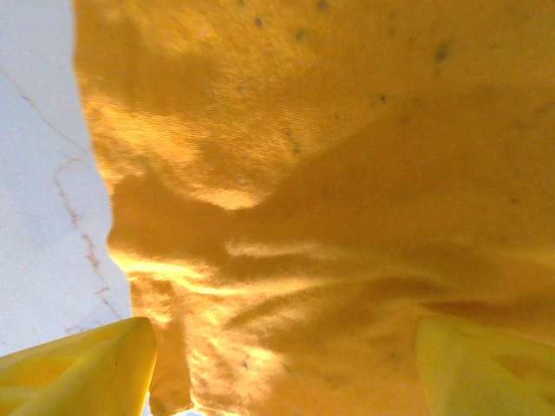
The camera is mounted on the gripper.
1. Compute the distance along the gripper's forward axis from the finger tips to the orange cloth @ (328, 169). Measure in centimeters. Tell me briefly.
Roughly 2.0cm ahead of the tips.
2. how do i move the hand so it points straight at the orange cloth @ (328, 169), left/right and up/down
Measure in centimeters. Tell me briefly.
Shift it 1.2cm right and 4.1cm up.
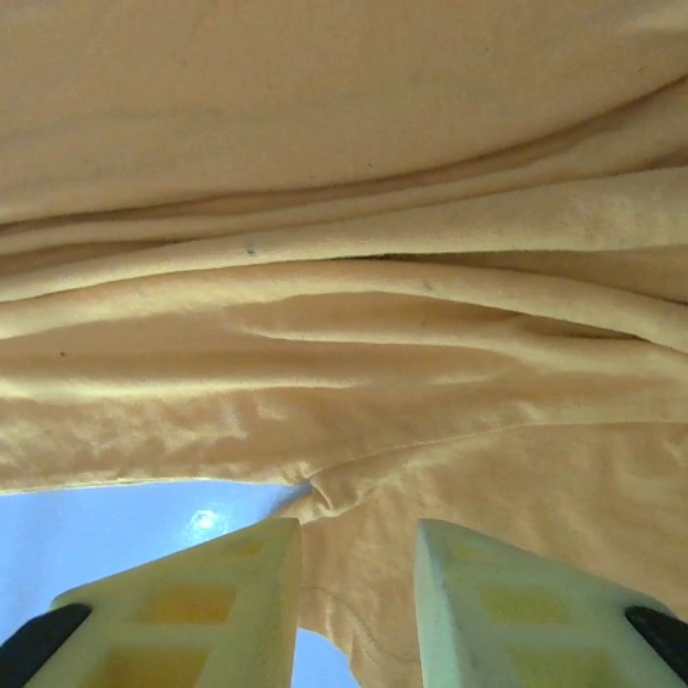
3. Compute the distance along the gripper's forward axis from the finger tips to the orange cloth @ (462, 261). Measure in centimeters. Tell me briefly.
Roughly 10.8cm ahead of the tips.
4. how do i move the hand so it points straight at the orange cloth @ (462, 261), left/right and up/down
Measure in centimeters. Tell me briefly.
Shift it 3.4cm right and 1.4cm up.
